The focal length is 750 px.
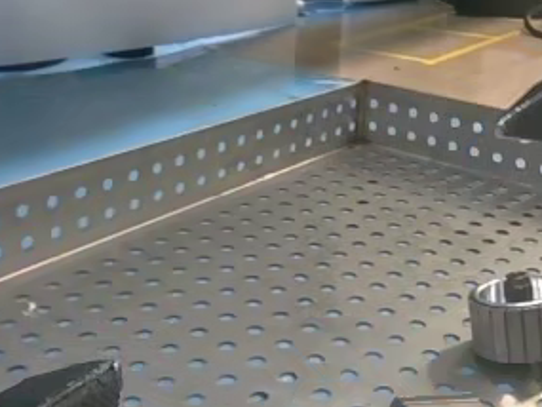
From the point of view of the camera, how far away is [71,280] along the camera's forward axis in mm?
314

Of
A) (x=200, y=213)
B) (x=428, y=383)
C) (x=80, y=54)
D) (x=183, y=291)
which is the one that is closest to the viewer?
(x=428, y=383)

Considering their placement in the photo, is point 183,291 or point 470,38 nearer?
point 183,291

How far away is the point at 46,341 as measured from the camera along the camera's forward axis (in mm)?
273

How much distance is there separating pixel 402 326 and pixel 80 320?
0.121m

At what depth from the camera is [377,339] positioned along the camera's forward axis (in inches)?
10.58

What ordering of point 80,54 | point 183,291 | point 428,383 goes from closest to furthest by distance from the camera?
point 428,383 < point 183,291 < point 80,54

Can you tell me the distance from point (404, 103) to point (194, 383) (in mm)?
273

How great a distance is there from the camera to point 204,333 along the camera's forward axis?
0.906ft

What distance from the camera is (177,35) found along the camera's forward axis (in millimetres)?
765

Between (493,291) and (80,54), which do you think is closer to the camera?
(493,291)

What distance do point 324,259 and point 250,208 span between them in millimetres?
68

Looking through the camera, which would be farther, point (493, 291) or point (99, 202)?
point (99, 202)

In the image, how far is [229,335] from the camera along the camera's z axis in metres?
0.273

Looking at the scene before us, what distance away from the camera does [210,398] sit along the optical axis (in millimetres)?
240

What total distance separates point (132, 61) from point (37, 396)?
0.654m

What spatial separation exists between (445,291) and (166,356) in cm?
11.8

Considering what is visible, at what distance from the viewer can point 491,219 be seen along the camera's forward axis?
376 millimetres

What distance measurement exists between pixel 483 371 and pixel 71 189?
192 millimetres

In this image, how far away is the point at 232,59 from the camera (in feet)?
2.325

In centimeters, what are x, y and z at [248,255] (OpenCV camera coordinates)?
(-1.0, 2.4, 33.3)

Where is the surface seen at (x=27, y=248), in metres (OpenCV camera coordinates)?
(-0.103, 0.020, 0.323)

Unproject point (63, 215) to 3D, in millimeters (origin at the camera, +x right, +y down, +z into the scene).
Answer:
(-91, 6, 336)
